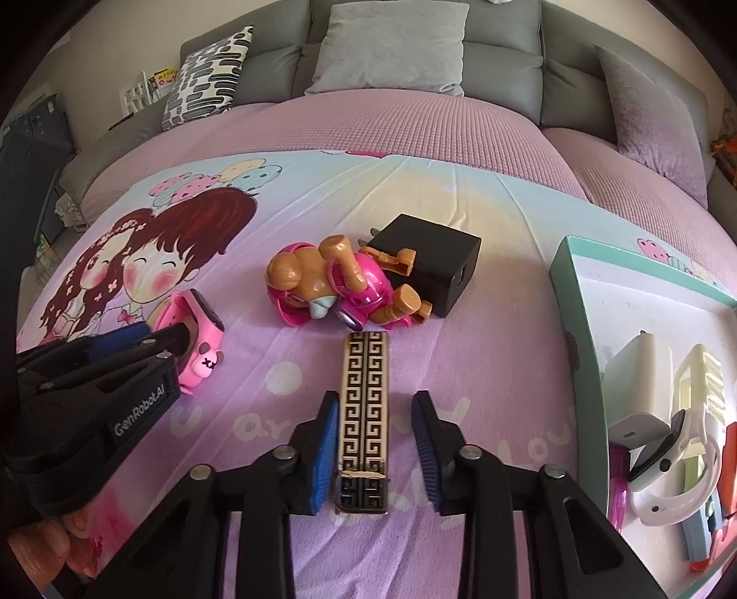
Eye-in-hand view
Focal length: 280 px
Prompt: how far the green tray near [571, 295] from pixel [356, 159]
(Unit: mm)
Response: ~237 millimetres

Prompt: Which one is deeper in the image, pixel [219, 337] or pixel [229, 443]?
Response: pixel [219, 337]

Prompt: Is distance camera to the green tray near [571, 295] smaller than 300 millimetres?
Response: yes

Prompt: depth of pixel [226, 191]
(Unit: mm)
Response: ~232 millimetres

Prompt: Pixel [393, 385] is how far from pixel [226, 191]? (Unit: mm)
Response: ~246 millimetres

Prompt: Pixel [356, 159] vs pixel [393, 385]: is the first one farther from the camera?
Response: yes

